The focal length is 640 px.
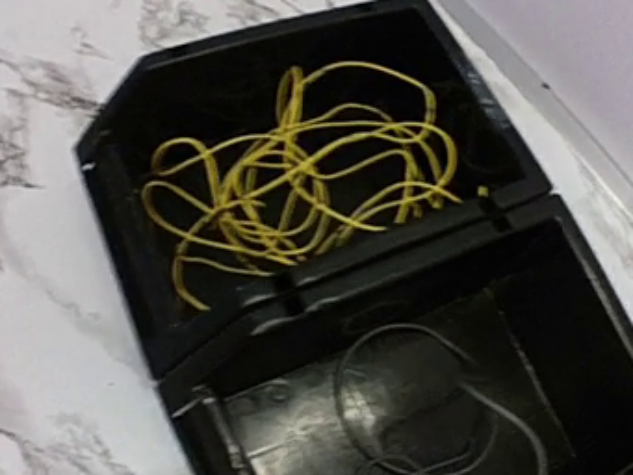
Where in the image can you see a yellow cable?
(297, 177)

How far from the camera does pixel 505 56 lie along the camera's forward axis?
412 millimetres

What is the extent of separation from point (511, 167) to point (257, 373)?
5.48 inches

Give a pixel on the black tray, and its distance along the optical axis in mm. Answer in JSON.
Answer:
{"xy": [335, 288], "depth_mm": 224}

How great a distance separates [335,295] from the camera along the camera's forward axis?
222 millimetres

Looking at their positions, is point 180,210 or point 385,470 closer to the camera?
point 385,470

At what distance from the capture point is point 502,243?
25.4cm

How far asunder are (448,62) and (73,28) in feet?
0.743

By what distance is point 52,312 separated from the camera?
285 millimetres

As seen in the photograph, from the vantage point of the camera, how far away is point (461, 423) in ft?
0.937

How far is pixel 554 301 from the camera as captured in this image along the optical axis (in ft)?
0.889

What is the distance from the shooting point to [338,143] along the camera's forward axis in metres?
0.324

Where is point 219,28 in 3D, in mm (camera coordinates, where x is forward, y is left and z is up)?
(371, 59, 126)

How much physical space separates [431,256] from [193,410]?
0.351ft

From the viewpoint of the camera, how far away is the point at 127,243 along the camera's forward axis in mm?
262

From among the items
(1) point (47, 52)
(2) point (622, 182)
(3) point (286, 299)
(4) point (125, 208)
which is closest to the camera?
(3) point (286, 299)

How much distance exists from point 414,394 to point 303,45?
0.169m

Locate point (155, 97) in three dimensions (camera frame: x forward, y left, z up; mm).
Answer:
(275, 72, 62)

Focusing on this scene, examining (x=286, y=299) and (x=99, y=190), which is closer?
(x=286, y=299)
